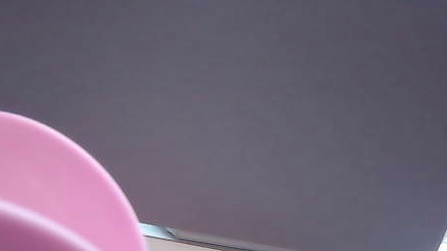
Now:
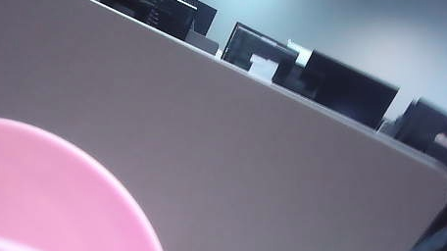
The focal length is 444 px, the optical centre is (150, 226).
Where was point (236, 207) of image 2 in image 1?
[296, 89]
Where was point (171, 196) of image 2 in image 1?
[222, 98]
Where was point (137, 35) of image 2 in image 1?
out of view
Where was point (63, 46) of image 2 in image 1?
out of view
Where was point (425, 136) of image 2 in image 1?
out of view
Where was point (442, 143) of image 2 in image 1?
out of view
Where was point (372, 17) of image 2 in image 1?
out of view
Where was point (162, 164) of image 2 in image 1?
[205, 63]
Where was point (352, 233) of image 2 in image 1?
[434, 83]
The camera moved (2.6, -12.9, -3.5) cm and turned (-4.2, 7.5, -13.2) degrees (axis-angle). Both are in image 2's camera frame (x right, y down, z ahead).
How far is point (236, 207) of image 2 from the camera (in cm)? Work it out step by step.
Match in image 1: (296, 89)
Lens distortion: small
Corrected for the turn = (296, 89) rotated by (4.2, -7.5, 13.2) degrees = (267, 89)
Disparity in y = 89 - 207 = -118 px
Pixels from centre = 89 - 226 = -137 px
Depth = (focal length * move down - pixels from centre * move ahead) / disparity = (444 * (-12.9) - (-137) * (-3.5)) / (-118) = (-5727.6 - 479.5) / (-118) = -6207.1 / (-118) = 52.6 cm
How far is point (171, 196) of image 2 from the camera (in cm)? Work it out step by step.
Match in image 1: (222, 98)
Lens distortion: small
Corrected for the turn = (222, 98) rotated by (4.2, -7.5, 13.2) degrees = (196, 78)
Disparity in y = 78 - 196 = -118 px
Pixels from centre = 78 - 226 = -148 px
Depth = (focal length * move down - pixels from centre * move ahead) / disparity = (444 * (-12.9) - (-148) * (-3.5)) / (-118) = (-5727.6 - 518) / (-118) = -6245.6 / (-118) = 52.9 cm
